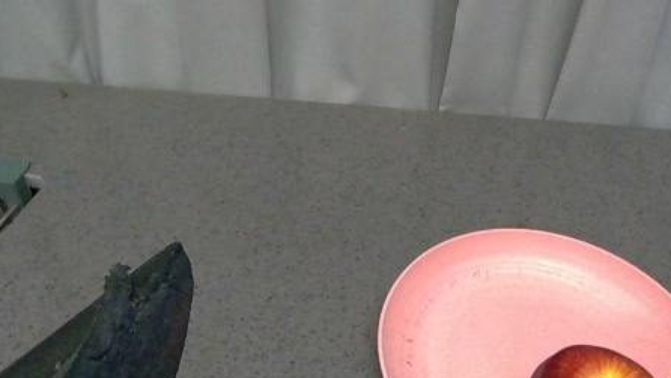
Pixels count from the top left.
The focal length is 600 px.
<question>Quick one: gripper-relative move to the plate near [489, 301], all three components, in millimeters?</question>
<answer>right 74, down 259, forward 260</answer>
